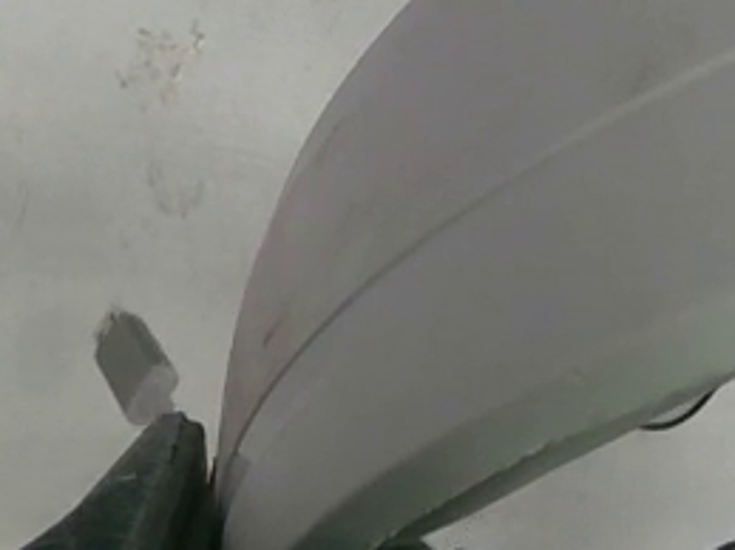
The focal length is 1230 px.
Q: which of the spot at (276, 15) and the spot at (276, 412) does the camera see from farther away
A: the spot at (276, 15)
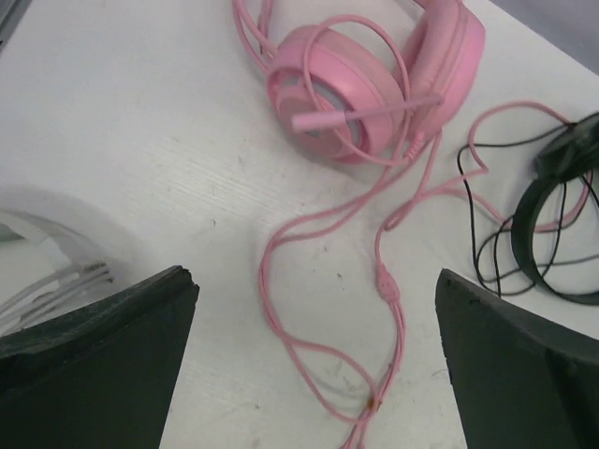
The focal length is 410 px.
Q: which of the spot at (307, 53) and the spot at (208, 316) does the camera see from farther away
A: the spot at (208, 316)
